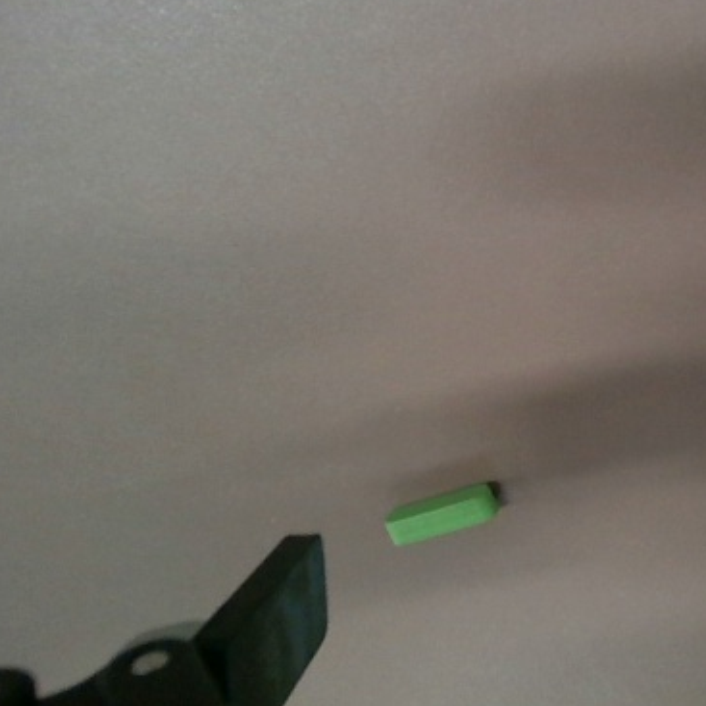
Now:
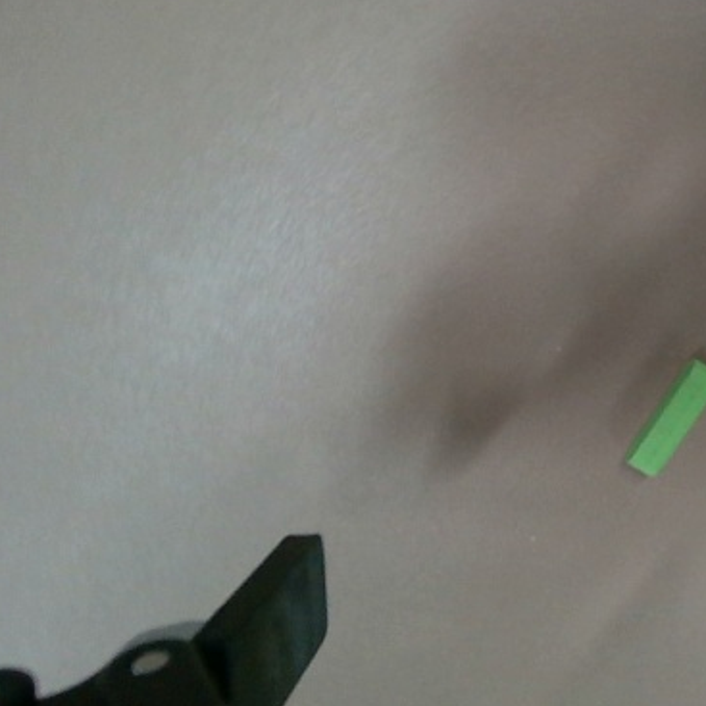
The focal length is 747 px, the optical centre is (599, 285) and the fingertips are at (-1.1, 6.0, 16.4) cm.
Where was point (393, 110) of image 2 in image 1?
[397, 157]
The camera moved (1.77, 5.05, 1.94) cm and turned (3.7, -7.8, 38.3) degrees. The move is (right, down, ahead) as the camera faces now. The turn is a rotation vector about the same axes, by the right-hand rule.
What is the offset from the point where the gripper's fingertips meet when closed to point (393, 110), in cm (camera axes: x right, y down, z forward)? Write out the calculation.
Same point in image 1: (397, 157)
Lens distortion: small
Without the rotation = (397, 157) rotated by (-3.7, 7.8, -38.3) degrees = (477, 321)
Parallax in y = 321 - 110 = 211 px
Pixels from centre = 321 - 285 = 36 px
Depth = (focal length * move down - pixels from centre * move ahead) / parallax = (747 * 5.05 - 36 * 1.94) / 211 = (3772.35 - 69.84) / 211 = 3702.51 / 211 = 17.5 cm
Right of the camera = (x - centre x) * depth / focal length = (393 - 599) * 17.5 / 747 = -4.8 cm
Down from the camera = (y - centre y) * depth / focal length = (110 - 285) * 17.5 / 747 = -4.1 cm
Offset = (right, down, depth) - fingertips = (-4.8, -4.1, 17.5) - (-1.1, 6.0, 16.4) = (-3.7, -10.1, 1.1) cm
Would the fingertips close on that exact spot? no
